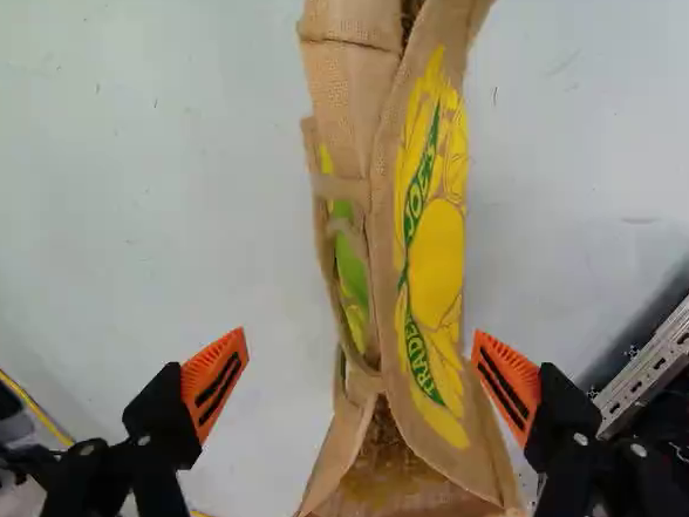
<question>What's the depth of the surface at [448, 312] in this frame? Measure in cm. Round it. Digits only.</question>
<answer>38</answer>
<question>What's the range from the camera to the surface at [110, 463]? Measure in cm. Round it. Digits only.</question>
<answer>10</answer>
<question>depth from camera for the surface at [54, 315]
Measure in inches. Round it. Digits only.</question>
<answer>23</answer>
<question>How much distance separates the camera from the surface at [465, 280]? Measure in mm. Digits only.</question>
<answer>457</answer>
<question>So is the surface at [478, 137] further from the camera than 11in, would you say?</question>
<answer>Yes</answer>
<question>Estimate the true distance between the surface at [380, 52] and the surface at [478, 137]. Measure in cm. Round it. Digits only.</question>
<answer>31</answer>
